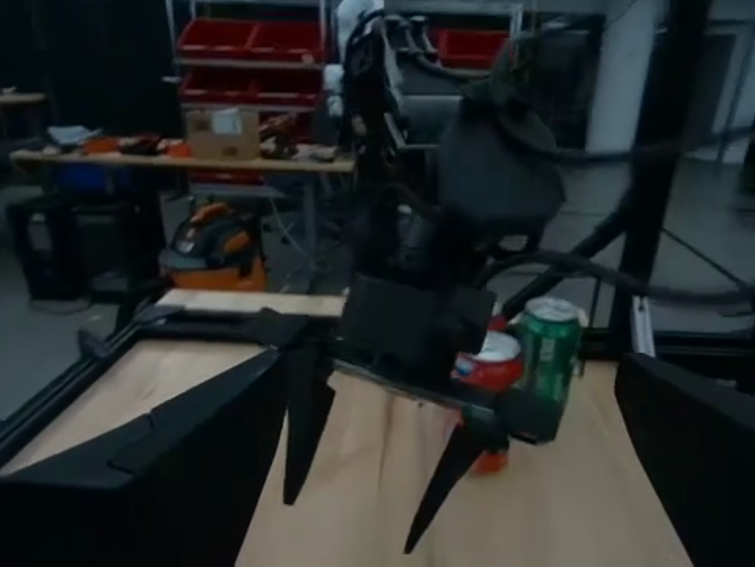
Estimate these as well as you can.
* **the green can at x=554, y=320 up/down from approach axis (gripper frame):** down 15 cm
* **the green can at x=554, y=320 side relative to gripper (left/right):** right
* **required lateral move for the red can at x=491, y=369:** right
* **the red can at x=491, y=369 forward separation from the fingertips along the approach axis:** 29 cm
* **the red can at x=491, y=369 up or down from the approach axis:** down
